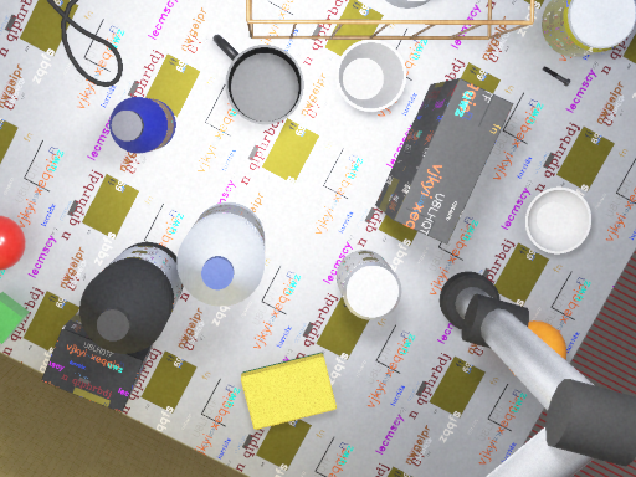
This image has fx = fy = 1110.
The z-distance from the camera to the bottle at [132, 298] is 1.07 meters.
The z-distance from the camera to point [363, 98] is 1.33 meters.
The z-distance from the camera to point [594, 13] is 1.21 meters.
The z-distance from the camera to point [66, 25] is 1.31 meters.
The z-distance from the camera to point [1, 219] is 1.29 meters.
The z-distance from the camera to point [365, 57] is 1.32 meters.
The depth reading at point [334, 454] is 1.38 meters.
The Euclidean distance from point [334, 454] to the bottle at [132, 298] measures 0.42 meters.
